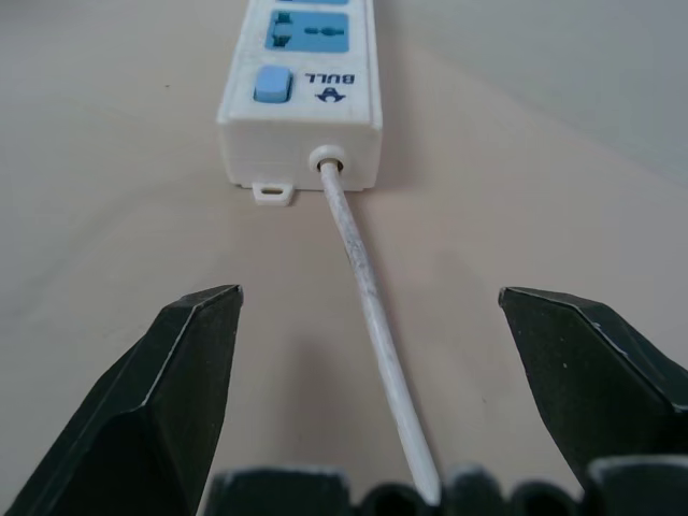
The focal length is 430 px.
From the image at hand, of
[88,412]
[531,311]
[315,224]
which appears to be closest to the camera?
[88,412]

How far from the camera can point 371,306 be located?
0.143 metres

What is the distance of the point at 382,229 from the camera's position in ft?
0.576

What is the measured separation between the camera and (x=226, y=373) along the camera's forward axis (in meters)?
0.091

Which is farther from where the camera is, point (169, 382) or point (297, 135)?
point (297, 135)

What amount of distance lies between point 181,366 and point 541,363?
69 millimetres

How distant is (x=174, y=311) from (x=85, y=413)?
0.022 m

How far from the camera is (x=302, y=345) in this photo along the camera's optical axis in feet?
0.461

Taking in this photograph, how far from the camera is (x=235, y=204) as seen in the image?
0.576ft

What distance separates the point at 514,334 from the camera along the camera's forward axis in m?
0.097

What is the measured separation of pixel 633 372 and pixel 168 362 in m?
0.070

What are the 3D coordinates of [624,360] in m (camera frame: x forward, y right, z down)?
(0.064, 0.044, 0.016)

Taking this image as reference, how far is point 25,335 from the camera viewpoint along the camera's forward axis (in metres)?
0.135

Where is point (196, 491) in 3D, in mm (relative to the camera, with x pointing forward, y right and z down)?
(69, -23, 39)

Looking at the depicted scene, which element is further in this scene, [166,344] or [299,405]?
[299,405]

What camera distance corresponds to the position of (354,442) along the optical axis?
12.5 centimetres

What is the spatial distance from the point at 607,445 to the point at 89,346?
14.1 cm

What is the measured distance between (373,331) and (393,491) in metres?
0.092

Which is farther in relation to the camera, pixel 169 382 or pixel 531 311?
pixel 531 311

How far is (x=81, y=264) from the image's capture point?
0.498 feet

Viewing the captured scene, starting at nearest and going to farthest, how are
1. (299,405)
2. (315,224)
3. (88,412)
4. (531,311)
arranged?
(88,412) < (531,311) < (299,405) < (315,224)

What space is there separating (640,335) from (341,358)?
8.8cm

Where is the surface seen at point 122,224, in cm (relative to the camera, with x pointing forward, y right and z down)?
(16.4, -8.4, -1.3)
